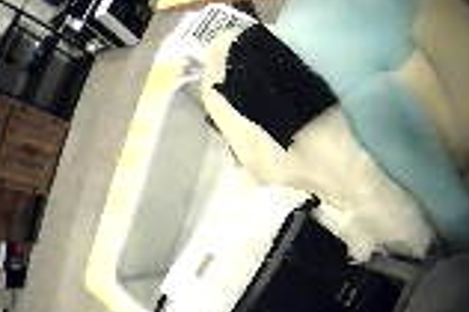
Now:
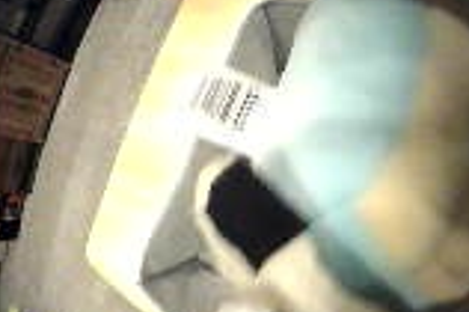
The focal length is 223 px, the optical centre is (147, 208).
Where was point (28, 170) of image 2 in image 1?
[33, 222]
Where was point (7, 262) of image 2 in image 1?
[13, 311]
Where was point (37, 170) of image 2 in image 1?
[42, 221]
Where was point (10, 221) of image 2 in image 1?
[16, 269]
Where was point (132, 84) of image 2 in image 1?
[124, 139]
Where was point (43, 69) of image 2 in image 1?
[45, 128]
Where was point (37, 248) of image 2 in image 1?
[42, 295]
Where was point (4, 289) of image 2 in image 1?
out of view
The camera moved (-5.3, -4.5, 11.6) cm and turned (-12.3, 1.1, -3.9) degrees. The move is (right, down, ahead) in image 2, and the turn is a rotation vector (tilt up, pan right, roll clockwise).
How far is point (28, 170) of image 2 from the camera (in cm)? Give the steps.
Same point in image 1: (33, 222)
Lens distortion: too large to triangulate
Depth by eye ≈ 206.2 cm
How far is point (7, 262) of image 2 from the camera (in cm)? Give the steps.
Same point in image 1: (13, 311)
Lens distortion: too large to triangulate
Depth by eye ≈ 262.9 cm
